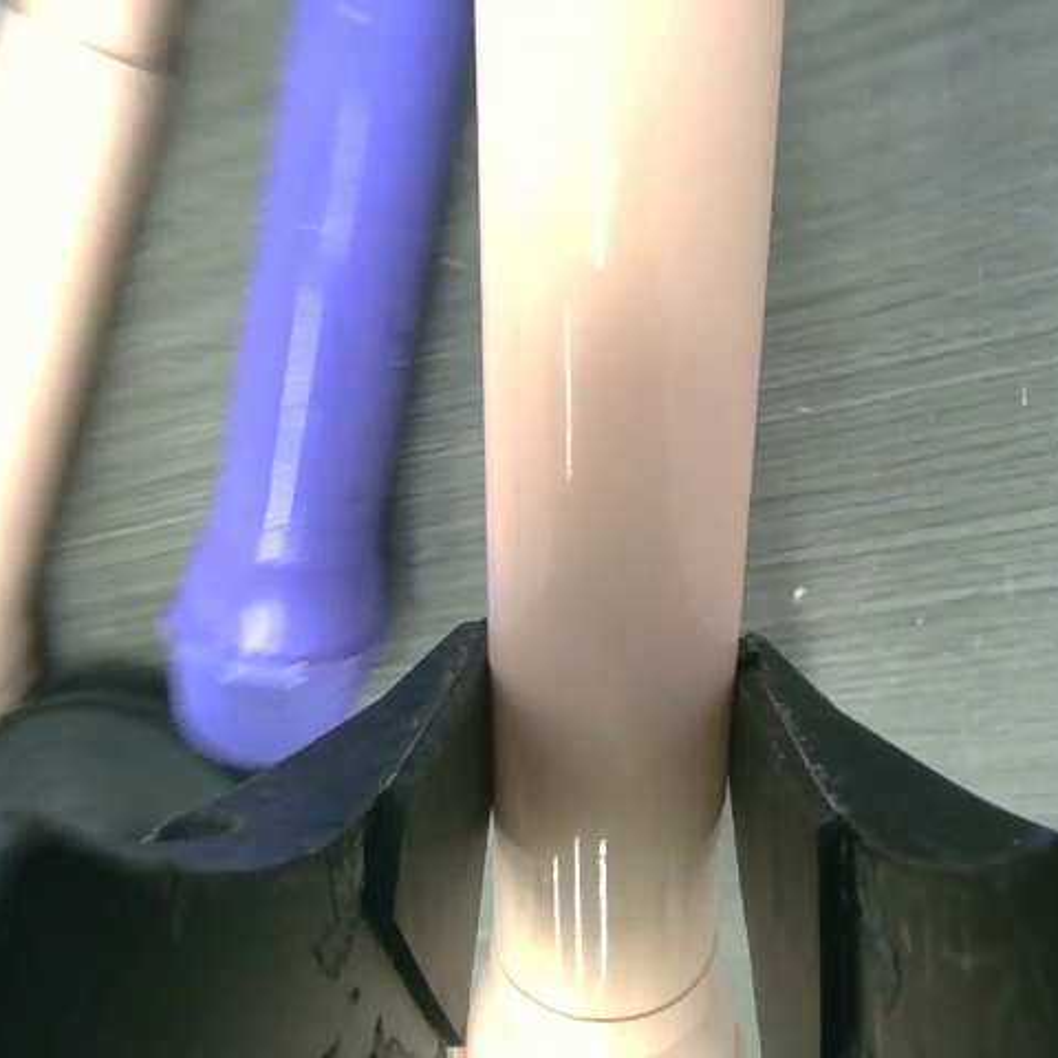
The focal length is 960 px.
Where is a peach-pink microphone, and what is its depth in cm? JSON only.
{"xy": [624, 397], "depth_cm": 10.2}
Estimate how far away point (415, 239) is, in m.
0.192
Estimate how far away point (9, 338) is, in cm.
21.9
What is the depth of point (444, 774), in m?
0.101
